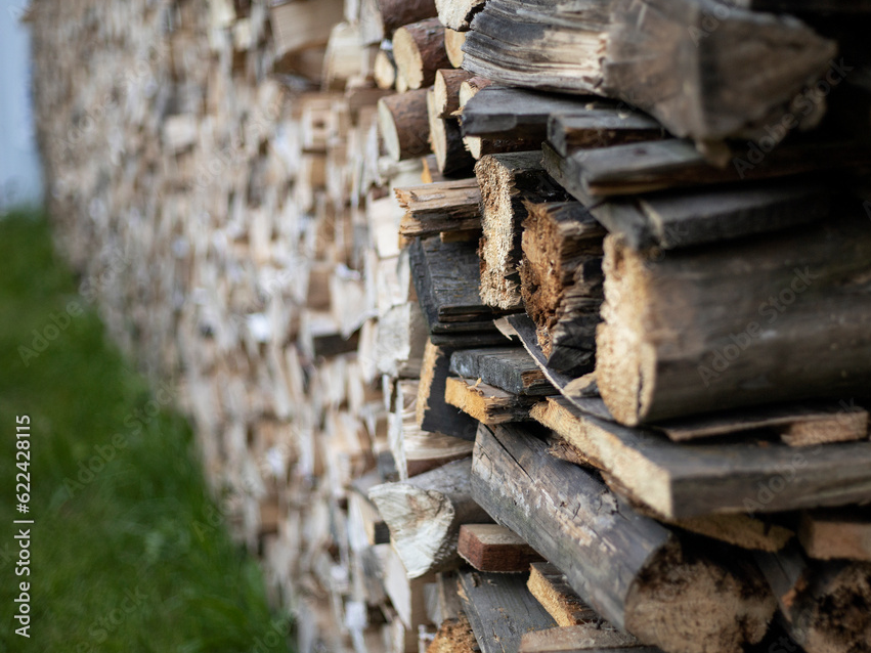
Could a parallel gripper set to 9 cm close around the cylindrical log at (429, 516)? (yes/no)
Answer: no
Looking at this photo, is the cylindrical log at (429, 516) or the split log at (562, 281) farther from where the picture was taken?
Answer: The cylindrical log is further away.
